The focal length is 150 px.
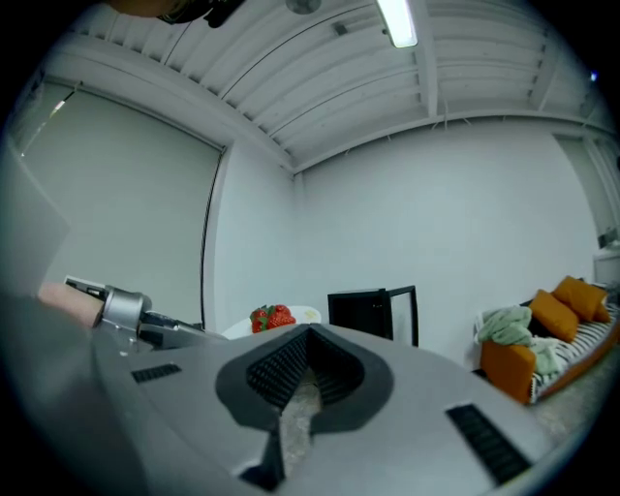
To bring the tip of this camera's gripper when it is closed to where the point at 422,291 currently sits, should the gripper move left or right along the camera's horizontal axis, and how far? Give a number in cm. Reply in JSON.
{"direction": "right", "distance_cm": 108.2}

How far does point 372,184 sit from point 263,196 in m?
1.286

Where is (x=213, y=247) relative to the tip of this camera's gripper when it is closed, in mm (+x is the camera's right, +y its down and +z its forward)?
(-748, -67, 908)

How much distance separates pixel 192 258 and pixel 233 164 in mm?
966

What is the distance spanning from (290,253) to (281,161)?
128.8cm

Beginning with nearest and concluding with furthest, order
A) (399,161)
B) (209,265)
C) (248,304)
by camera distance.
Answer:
(209,265) < (248,304) < (399,161)

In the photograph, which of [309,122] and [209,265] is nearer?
[209,265]

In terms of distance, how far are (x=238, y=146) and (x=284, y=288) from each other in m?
1.640

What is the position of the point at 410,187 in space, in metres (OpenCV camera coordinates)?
(1.093, -0.683, 1.367)

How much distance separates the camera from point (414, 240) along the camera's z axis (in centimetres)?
129.7

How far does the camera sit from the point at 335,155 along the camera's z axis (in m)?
1.920

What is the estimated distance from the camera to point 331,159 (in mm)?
1943

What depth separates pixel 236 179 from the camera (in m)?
1.258

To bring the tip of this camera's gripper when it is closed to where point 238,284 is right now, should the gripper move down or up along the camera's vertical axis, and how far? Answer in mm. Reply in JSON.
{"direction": "down", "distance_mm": 239}

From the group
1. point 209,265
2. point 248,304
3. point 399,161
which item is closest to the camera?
point 209,265

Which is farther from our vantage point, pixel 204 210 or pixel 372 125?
pixel 372 125

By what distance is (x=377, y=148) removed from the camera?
161.5 cm

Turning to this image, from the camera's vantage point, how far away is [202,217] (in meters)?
1.117

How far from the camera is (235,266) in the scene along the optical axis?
1.138 meters

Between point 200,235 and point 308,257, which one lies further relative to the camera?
point 308,257

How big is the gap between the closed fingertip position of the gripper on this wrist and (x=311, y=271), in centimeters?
169.9

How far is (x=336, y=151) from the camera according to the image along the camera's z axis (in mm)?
1754

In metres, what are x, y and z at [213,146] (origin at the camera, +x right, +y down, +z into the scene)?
(-1.047, -1.103, 1.212)

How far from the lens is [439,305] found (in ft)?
3.519

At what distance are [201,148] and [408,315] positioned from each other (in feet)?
7.807

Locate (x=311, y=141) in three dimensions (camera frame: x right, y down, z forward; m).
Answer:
(0.005, -1.505, 1.784)

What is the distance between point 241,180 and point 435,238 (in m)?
2.006
